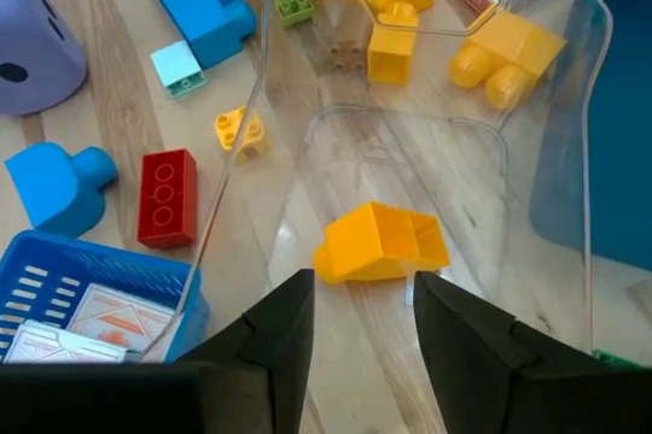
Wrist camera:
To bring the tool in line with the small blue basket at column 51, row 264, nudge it left.
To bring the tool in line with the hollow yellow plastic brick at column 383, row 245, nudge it right.
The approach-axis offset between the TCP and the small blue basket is 11.2 cm.
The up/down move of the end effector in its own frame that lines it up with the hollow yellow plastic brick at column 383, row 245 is 2.6 cm down.
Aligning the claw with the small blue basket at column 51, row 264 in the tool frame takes 17.6 cm left and 5.0 cm down.
